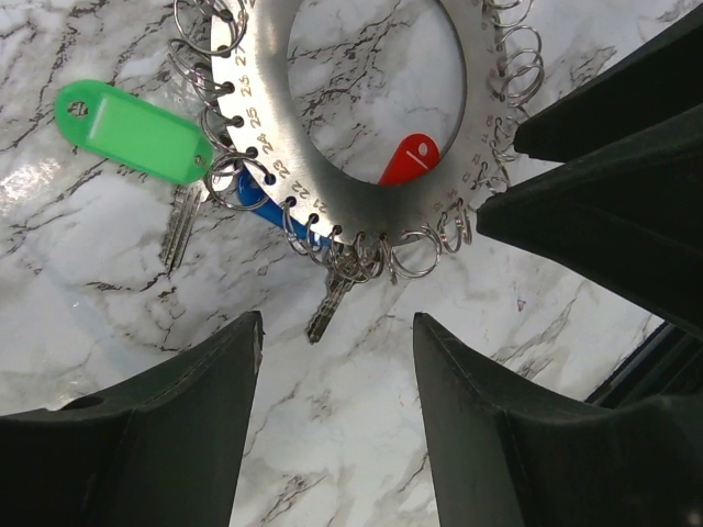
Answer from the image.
**After flipping this image so left swaps with right, is the green-tagged key at column 103, row 120 on the right or left?**
Right

**Suppose the green-tagged key at column 103, row 120 gets carried past the blue key at column 253, row 194 to its far side. Would it go right or left across the image?**
Right

